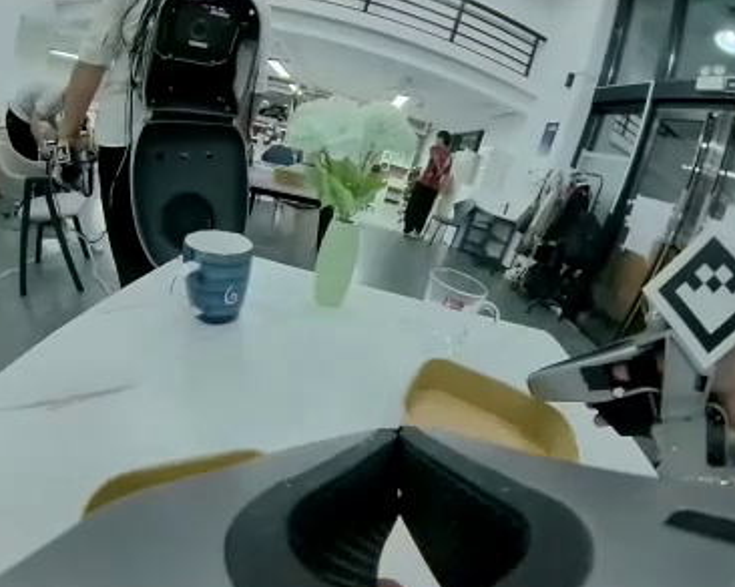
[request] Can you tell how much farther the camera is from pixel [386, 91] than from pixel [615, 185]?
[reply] 184 cm
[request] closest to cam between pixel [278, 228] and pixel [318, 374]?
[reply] Pixel [318, 374]
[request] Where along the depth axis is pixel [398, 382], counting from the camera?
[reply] 33 cm
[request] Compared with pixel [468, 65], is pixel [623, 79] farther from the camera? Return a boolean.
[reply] False
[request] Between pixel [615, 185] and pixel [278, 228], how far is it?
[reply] 349 cm
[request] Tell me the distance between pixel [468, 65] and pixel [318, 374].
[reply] 442 cm
